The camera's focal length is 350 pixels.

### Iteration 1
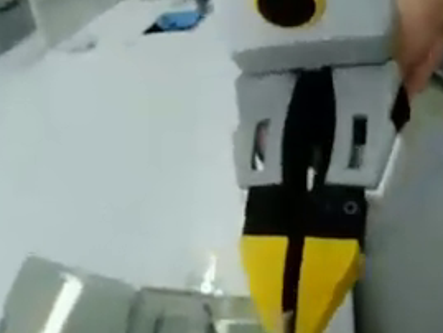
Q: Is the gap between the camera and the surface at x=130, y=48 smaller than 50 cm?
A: No.
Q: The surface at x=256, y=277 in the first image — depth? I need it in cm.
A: The picture puts the surface at x=256, y=277 in the first image at a depth of 13.1 cm.

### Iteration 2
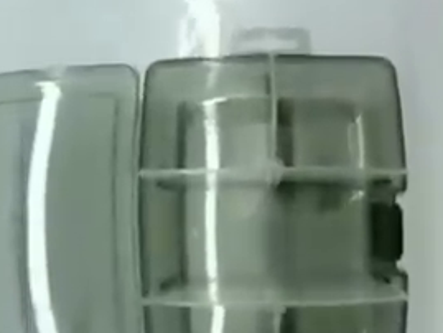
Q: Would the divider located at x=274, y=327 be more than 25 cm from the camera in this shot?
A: No.
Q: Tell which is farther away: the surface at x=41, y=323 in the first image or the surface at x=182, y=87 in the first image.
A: Of the two, the surface at x=41, y=323 in the first image and the surface at x=182, y=87 in the first image, the farther is the surface at x=182, y=87 in the first image.
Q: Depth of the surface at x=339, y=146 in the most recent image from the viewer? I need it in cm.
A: The camera is separated from the surface at x=339, y=146 in the most recent image by 18.8 cm.
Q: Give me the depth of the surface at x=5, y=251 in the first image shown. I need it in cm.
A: The camera depth at the surface at x=5, y=251 in the first image shown is 39.8 cm.
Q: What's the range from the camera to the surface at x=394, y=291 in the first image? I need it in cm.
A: The surface at x=394, y=291 in the first image is at a depth of 29.7 cm.
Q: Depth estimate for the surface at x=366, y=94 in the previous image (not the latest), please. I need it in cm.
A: The distance from the camera to the surface at x=366, y=94 in the previous image (not the latest) comes out to 14.1 cm.
